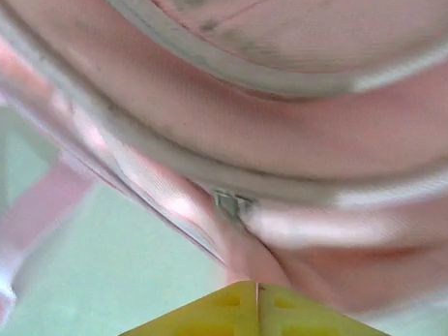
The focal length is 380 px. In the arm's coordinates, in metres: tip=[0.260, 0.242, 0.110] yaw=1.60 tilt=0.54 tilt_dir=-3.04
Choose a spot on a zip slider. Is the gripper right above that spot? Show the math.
Zip slider: at (233, 204)
Going straight down, the gripper lands at: (265, 259)
Error right in the picture ~ -0.013 m
Error up in the picture ~ 0.022 m
Picture right, in the arm's axes = (cos(yaw), sin(yaw)) = (cos(1.60), sin(1.60)) = (-0.029, 1.000)
Picture up, in the arm's axes = (-sin(yaw), cos(yaw)) = (-1.000, -0.029)
Move = error right * picture right + error up * picture up = -0.013 * (-0.029, 1.000) + 0.022 * (-1.000, -0.029) = (-0.022, -0.014) m
Target = tip + move = (0.260, 0.242) + (-0.022, -0.014) = (0.238, 0.228) m
Length of the move = sqrt((-0.022)**2 + (-0.014)**2) = 0.026 m
Lined up (within 0.02 m)? 0.026 >= 0.02, so no
